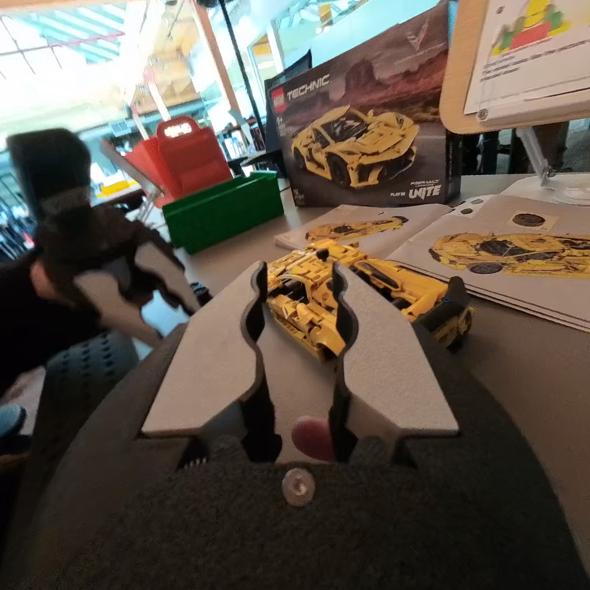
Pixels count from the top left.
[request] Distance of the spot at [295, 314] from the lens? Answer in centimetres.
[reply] 27.5
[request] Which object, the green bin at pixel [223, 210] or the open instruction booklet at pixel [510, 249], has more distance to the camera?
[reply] green bin
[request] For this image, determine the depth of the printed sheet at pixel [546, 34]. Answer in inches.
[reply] 11.1
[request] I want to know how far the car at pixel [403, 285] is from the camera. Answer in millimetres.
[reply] 239
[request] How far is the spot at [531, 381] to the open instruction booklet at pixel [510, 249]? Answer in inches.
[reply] 7.0
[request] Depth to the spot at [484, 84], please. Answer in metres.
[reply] 0.335
